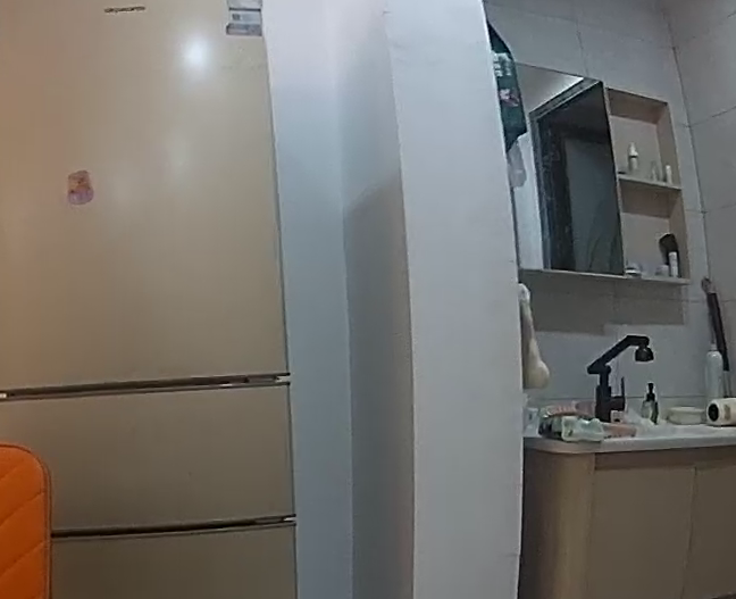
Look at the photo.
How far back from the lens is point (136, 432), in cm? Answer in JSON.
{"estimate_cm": 110.9}
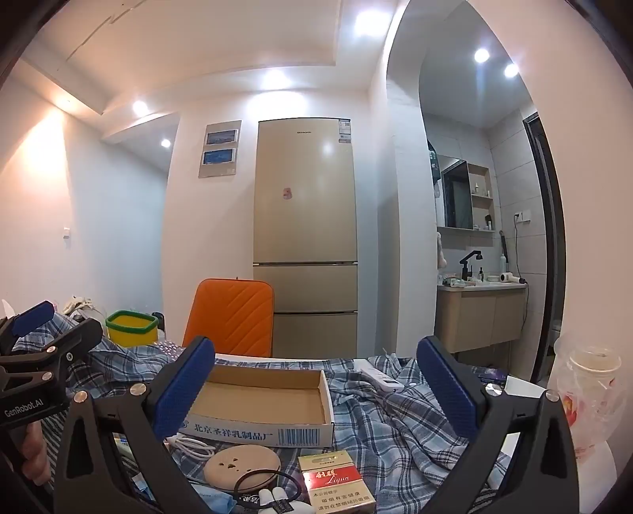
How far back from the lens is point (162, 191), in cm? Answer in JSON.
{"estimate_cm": 304.1}
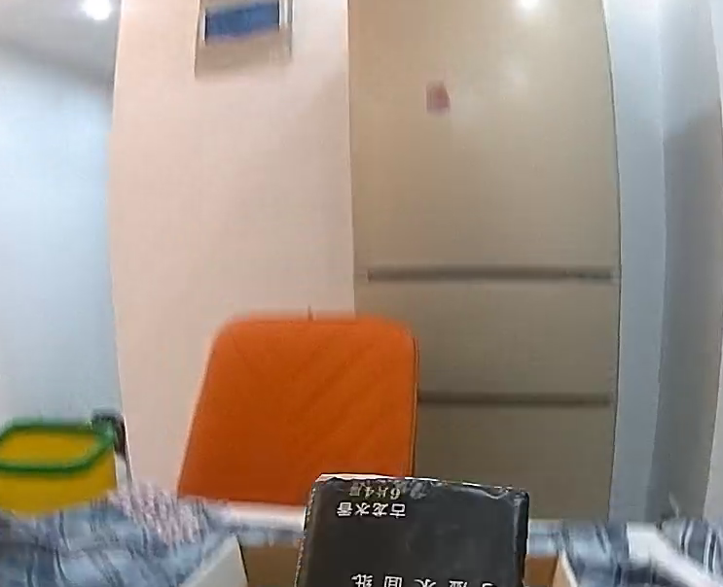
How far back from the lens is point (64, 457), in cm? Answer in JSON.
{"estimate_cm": 54.9}
